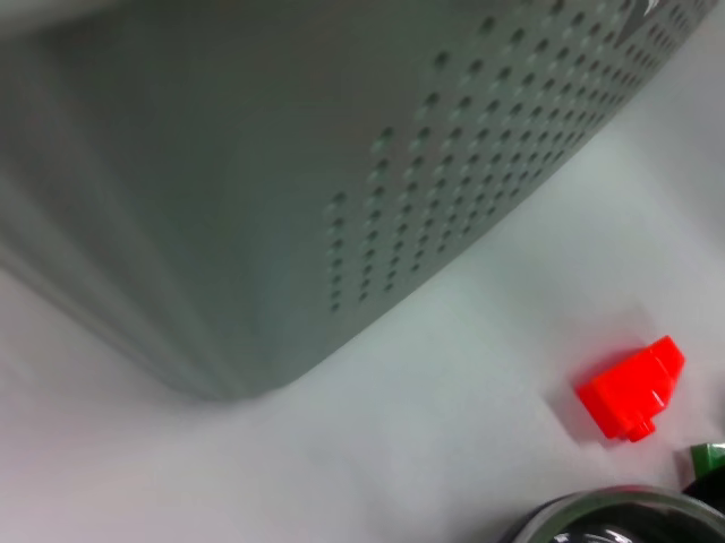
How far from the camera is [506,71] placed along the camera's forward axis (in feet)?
0.43

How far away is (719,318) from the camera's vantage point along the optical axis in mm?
243

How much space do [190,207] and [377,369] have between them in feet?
0.47

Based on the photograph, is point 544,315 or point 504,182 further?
point 544,315

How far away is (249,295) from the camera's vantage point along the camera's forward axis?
13.5 cm

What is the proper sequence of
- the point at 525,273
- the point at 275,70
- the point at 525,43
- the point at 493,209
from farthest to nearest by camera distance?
1. the point at 525,273
2. the point at 493,209
3. the point at 525,43
4. the point at 275,70

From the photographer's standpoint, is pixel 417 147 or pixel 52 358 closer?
pixel 417 147

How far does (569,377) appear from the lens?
23.3 cm

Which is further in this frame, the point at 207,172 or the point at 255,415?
the point at 255,415

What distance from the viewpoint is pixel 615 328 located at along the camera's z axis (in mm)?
240

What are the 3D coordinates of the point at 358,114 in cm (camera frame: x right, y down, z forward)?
(0.1, -2.4, 10.3)

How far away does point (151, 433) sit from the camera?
22.3 cm

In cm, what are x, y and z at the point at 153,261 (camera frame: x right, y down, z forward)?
(-3.1, -0.2, 10.7)

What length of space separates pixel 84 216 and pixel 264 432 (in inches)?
5.65

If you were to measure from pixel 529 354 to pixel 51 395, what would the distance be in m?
0.16

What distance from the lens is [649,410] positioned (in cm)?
21.8

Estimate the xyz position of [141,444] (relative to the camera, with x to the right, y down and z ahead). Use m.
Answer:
(-0.068, 0.054, 0.221)

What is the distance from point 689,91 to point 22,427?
273 millimetres

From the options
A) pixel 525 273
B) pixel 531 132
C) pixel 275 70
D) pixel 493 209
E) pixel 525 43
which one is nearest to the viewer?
pixel 275 70

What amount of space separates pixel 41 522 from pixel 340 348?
0.348 ft

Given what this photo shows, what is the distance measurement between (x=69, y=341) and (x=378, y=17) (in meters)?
0.18

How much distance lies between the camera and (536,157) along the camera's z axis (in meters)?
0.20

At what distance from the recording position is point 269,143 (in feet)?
0.31
